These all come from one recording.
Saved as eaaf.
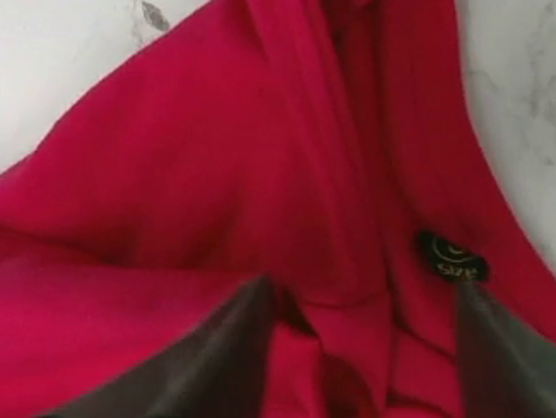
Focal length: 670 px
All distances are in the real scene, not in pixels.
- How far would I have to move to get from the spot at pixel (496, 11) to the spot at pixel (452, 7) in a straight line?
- About 0.5 inches
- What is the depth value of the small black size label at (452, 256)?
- About 6.6 inches
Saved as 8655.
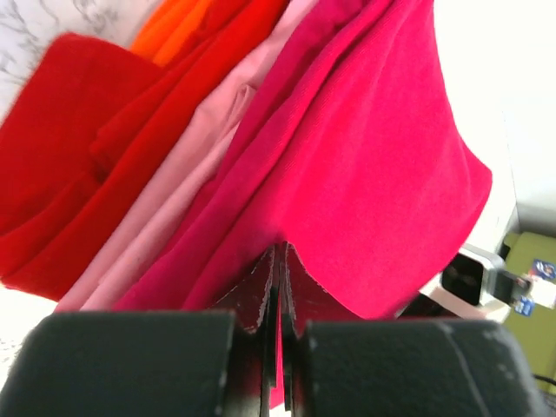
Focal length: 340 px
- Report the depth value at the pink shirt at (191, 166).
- About 5.4 inches
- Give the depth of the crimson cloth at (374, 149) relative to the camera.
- About 7.0 inches
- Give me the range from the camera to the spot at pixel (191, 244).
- About 4.7 inches
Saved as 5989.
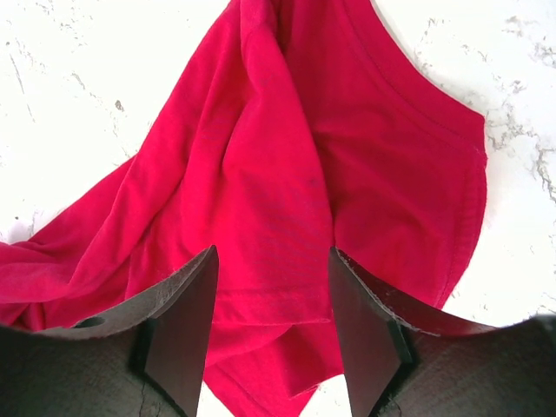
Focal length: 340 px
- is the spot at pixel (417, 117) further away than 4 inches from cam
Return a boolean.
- True
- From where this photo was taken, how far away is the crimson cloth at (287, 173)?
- About 8.3 inches
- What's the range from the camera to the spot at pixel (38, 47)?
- About 13.2 inches
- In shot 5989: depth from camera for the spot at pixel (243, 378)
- About 9.8 inches
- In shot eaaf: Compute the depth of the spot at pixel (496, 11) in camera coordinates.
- About 6.7 inches
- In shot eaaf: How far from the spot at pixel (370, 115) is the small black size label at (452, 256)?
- About 1.7 inches
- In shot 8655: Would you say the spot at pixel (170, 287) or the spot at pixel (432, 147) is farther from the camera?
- The spot at pixel (432, 147)
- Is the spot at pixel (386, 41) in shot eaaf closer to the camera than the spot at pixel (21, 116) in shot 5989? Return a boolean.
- True
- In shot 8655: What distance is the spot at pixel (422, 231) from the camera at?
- About 8.8 inches
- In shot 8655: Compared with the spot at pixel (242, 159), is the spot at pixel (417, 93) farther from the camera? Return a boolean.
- True
